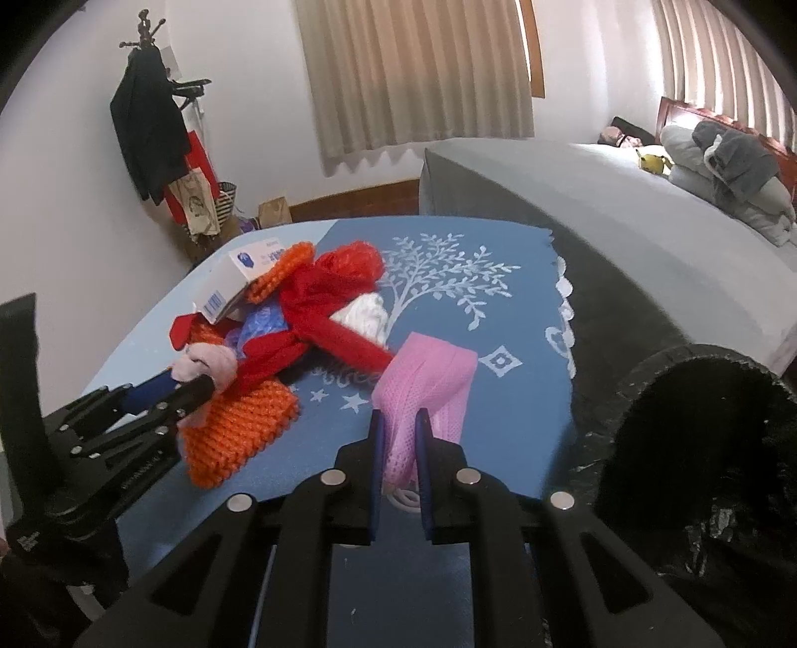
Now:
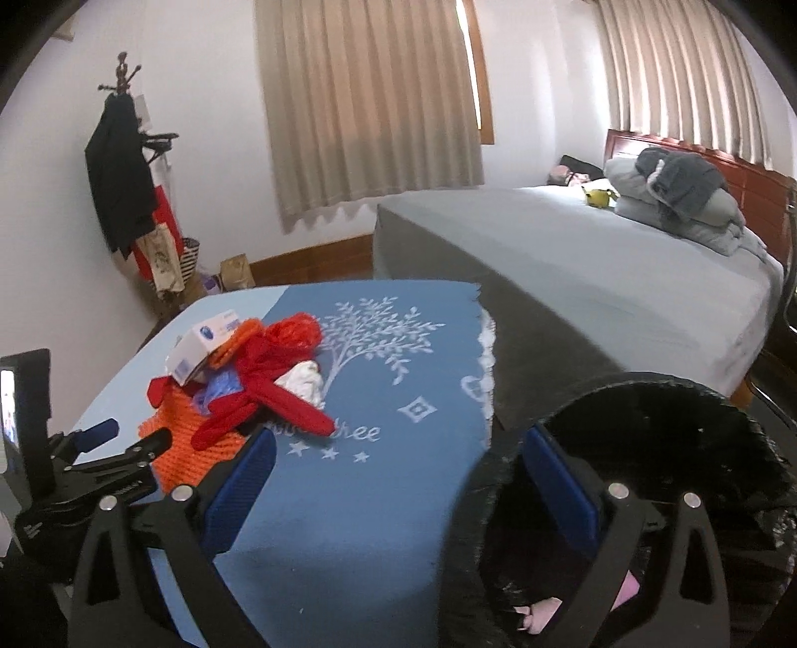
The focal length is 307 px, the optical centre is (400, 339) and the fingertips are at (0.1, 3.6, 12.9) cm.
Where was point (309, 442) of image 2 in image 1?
[368, 395]
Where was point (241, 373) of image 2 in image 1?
[287, 308]
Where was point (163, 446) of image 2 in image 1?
[197, 401]
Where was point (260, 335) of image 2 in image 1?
[309, 265]
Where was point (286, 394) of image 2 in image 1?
[345, 332]
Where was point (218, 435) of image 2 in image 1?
[255, 384]
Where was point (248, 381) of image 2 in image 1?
[295, 318]
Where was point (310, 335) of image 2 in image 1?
[371, 266]
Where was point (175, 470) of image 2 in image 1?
[202, 433]
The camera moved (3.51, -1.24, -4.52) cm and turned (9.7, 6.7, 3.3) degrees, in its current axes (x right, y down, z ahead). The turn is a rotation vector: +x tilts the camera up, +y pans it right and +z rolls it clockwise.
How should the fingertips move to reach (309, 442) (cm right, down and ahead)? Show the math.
Match in image 1: (368, 395)
Lens distortion: too large to triangulate
Estimated depth ≈ 24.6 cm
Right of the camera ≈ -7.9 cm
Down from the camera ≈ 8.8 cm
From the fingertips = (right, down, depth) − fingertips = (-7.9, 8.8, 24.6) − (0.1, 3.6, 12.9) = (-8.0, 5.2, 11.7) cm
Between the fingers? no
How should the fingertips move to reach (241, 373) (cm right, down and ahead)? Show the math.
Match in image 1: (287, 308)
Lens distortion: too large to triangulate
Estimated depth ≈ 25.1 cm
Right of the camera ≈ -14.4 cm
Down from the camera ≈ 3.1 cm
From the fingertips = (right, down, depth) − fingertips = (-14.4, 3.1, 25.1) − (0.1, 3.6, 12.9) = (-14.5, -0.5, 12.2) cm
Between the fingers? no
